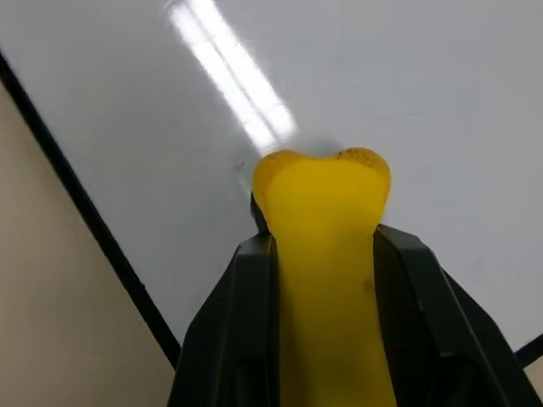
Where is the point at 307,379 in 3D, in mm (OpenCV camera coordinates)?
(8, 40, 92)

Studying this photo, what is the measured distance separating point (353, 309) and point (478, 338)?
33mm

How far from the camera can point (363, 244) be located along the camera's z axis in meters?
0.09

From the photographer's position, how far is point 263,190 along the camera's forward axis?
0.10 m

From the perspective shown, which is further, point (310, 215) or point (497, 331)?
point (310, 215)

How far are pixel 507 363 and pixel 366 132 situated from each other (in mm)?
73

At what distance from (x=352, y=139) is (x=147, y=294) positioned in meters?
0.07

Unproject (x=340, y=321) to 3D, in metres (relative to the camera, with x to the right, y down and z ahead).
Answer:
(0.016, 0.027, 0.092)

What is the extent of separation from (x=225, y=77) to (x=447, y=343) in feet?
0.29

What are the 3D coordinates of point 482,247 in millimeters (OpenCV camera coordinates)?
(59, 12, 112)

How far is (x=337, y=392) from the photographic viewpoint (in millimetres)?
91

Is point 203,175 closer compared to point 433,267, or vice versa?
point 433,267

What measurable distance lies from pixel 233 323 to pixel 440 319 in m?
0.03

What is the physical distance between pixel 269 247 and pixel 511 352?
47 millimetres

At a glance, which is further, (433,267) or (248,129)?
(248,129)

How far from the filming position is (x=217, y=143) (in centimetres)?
11.4

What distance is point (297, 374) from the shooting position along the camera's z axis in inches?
3.66

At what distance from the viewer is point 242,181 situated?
0.376 ft

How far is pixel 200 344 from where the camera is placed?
0.06 metres

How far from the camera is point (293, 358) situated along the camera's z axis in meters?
0.09

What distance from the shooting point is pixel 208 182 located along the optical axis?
114mm
